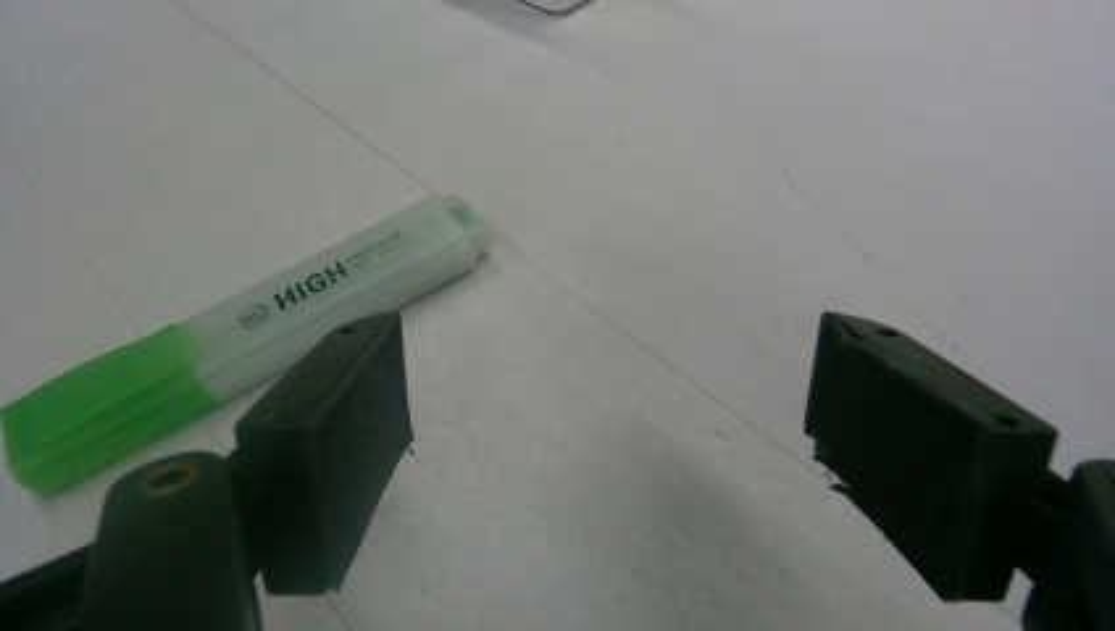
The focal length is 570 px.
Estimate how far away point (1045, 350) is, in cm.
14.9
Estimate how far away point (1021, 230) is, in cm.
17.4
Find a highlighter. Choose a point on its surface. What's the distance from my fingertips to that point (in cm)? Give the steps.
Where the fingertips would meet: at (601, 348), depth ≈ 11.2 cm
Highlighter: at (98, 414), depth ≈ 12.6 cm
Ahead = object depth - fingertip depth = 12.6 - 11.2 = 1.4 cm
Right of the fingertips ≈ -11.0 cm
Down from the fingertips ≈ 1.6 cm
Total distance = √(ahead² + right² + down²) = √(1.4² + (-11.0)² + 1.6²) = 11.2 cm
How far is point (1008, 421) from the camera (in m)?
0.065
